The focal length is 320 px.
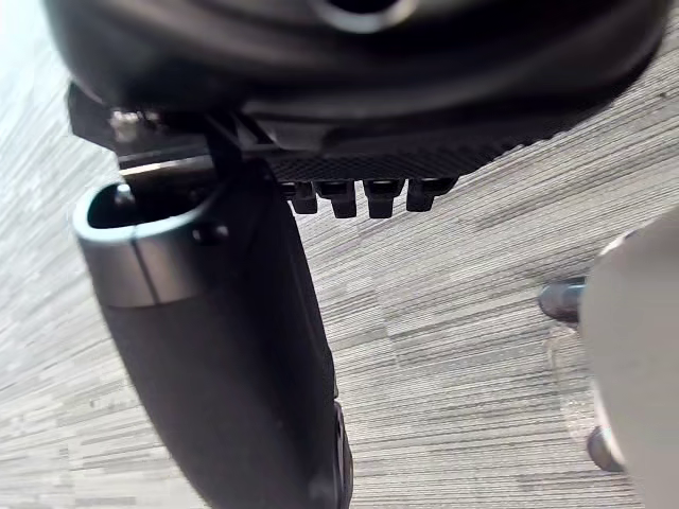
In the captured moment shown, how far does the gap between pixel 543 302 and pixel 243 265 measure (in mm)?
570

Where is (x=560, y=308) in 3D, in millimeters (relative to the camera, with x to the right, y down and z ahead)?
(329, 77, 495)

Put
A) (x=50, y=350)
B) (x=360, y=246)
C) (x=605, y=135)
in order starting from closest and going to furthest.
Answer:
(x=605, y=135) < (x=360, y=246) < (x=50, y=350)

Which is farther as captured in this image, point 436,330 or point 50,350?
point 50,350

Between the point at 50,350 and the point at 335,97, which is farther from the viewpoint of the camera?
the point at 50,350

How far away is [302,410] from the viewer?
6.4 centimetres

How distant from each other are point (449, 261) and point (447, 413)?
10.93 inches

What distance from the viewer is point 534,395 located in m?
0.524

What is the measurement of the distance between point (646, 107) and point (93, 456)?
177.6cm

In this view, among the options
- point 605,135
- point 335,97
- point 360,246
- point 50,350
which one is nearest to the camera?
point 335,97

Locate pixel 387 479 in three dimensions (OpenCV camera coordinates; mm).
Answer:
(79, 442, 636)

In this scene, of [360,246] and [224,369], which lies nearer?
[224,369]

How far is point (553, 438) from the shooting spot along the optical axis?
1.675 feet

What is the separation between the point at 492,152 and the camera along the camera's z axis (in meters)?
0.067

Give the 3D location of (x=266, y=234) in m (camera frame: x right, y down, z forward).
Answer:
(-0.015, -0.004, 0.058)

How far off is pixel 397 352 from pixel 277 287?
0.610m

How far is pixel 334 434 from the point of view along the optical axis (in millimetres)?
78

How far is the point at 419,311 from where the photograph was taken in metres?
0.609

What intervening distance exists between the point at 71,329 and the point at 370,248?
1322mm

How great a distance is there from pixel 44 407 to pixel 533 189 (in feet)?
6.374

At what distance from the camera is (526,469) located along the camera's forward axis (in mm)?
525

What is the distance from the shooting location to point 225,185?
53 millimetres

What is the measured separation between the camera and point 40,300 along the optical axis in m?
1.389
